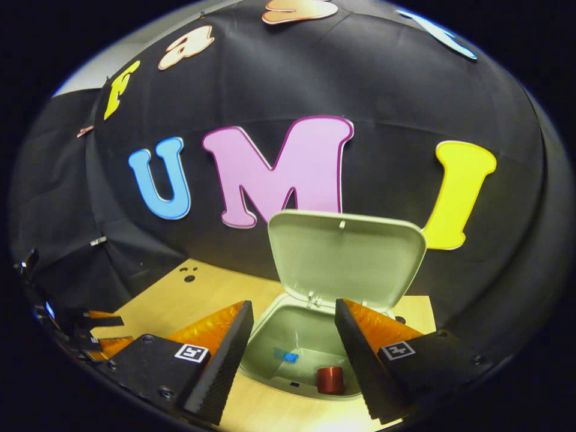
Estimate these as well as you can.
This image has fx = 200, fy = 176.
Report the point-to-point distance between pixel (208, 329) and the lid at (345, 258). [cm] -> ~17.2 cm
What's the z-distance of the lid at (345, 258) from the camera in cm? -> ~21.7 cm
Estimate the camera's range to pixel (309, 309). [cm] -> ~29.4 cm
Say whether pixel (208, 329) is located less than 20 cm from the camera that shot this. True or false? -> true
